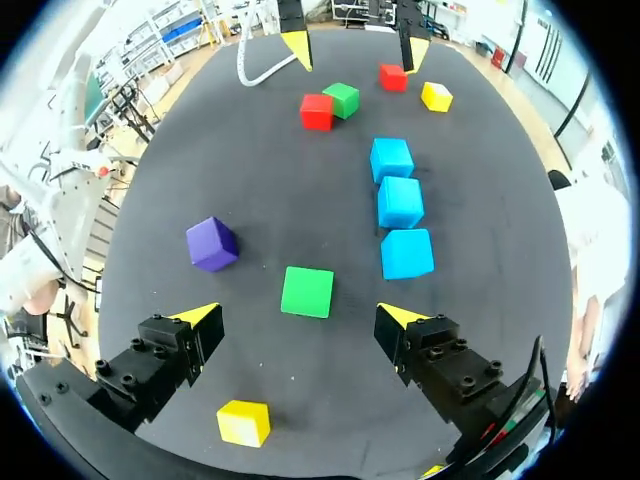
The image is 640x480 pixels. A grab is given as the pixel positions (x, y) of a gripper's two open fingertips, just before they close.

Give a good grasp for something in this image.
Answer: [[357, 225], [441, 291]]

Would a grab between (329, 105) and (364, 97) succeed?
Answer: No

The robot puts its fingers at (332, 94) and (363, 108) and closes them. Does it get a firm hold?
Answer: Yes

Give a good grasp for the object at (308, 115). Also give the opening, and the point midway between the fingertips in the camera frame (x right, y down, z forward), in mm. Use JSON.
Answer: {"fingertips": [[294, 111], [367, 102]], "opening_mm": 89, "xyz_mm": [30, -148, 214]}

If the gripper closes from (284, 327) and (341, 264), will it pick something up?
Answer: Yes

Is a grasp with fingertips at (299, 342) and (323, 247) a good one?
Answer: Yes

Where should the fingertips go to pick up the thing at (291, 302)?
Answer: [[275, 289], [346, 298]]

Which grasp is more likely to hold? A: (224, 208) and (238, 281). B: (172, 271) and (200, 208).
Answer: A

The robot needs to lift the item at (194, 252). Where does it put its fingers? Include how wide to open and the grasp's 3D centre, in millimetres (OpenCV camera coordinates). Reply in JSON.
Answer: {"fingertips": [[186, 245], [251, 265]], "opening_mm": 71, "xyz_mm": [-76, 19, 166]}

